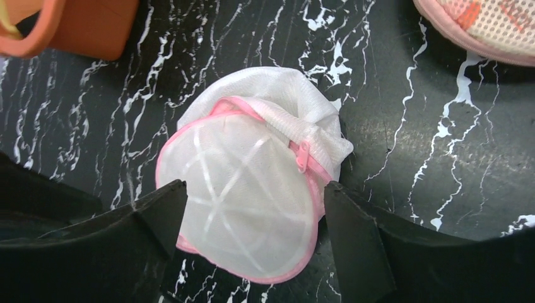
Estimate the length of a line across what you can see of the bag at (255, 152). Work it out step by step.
Physical span: about 17.1 cm
Edge pixels: (213, 262), (288, 69)
Span in pixels = sqrt((288 - 213)^2 + (262 - 69)^2) = 207 px
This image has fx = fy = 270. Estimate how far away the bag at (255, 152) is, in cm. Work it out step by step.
Distance from the camera = focal length * physical span / span in pixels = 270 * 17.1 / 207 = 22.3 cm
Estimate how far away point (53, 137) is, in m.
0.418
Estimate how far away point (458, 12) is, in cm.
16.6
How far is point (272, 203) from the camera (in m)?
0.202
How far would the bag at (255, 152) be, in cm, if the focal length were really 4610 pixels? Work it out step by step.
Distance from the camera = focal length * physical span / span in pixels = 4610 * 17.1 / 207 = 380.8 cm
